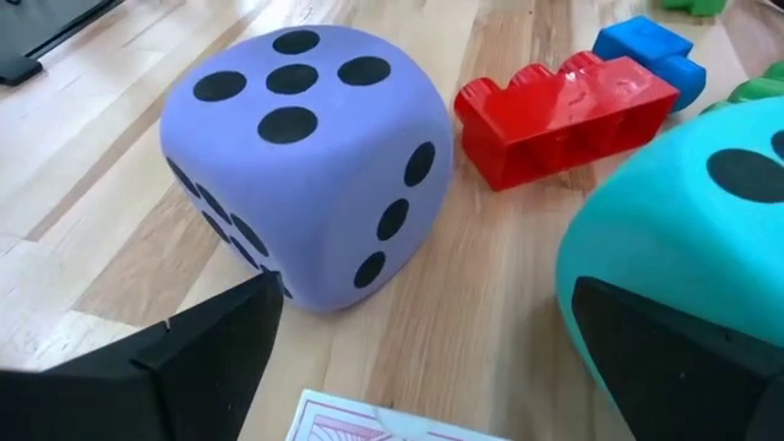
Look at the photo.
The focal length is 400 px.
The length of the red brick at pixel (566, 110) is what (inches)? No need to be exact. Approximately 4 in.
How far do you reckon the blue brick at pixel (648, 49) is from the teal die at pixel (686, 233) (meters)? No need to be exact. Straight line: 0.17 m.
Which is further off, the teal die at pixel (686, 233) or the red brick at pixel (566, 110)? The red brick is farther.
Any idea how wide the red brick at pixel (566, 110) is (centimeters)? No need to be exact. Something like 5 cm.
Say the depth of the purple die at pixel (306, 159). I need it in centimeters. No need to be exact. 10 cm, roughly.
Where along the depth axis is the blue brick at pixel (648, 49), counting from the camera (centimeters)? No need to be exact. 21 cm from the camera.
